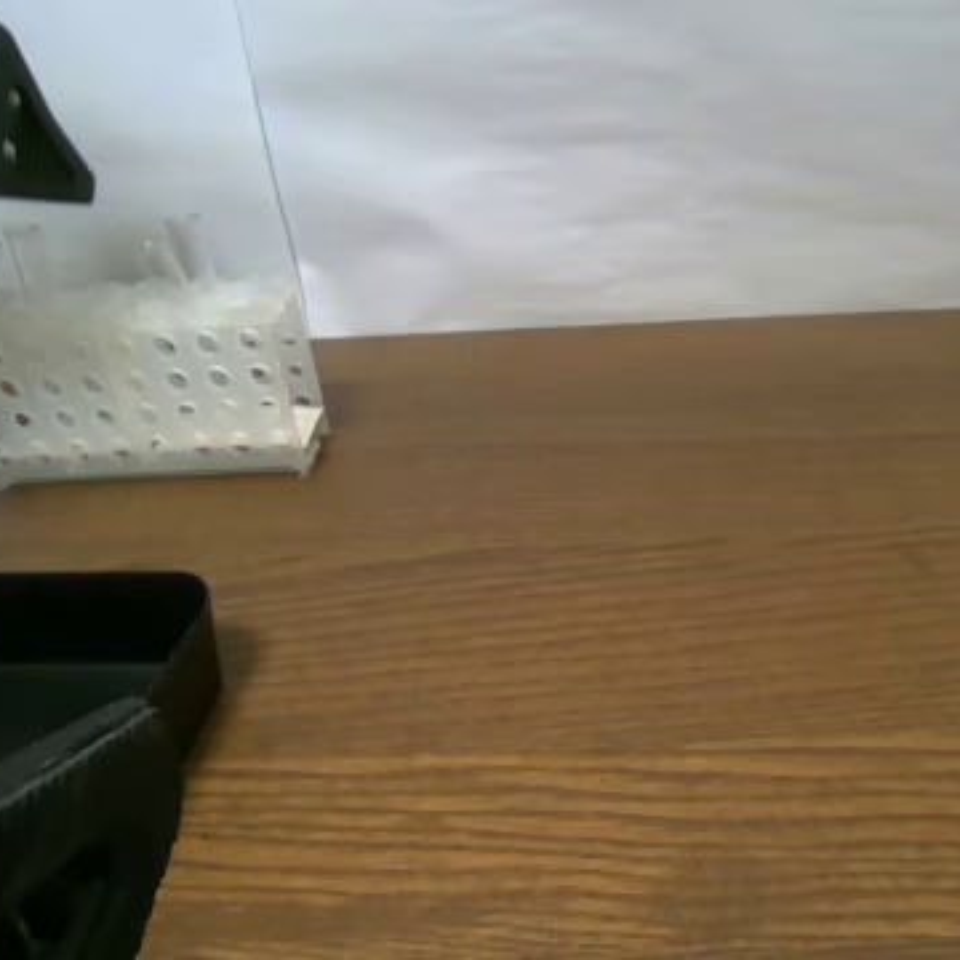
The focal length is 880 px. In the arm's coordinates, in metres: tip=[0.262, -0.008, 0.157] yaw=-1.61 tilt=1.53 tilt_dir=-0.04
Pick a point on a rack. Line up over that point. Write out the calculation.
Rack: pixel (134, 388)
Spot straight below the gripper: below the picture
Gap right in the picture ~ -0.249 m
Gap up in the picture ~ 0.337 m
Picture right, in the arm's axes = (cos(yaw), sin(yaw)) = (cos(-1.61), sin(-1.61)) = (-0.039, -0.999)
Picture up, in the arm's axes = (-sin(yaw), cos(yaw)) = (0.999, -0.039)
Move = gap right * picture right + gap up * picture up = -0.249 * (-0.039, -0.999) + 0.337 * (0.999, -0.039) = (0.346, 0.236) m
Goal = tip + move = (0.262, -0.008) + (0.346, 0.236) = (0.608, 0.228) m
Distance to move = sqrt(0.346**2 + 0.236**2) = 0.419 m
Already lined up (within 0.02 m)? 0.419 >= 0.02, so no
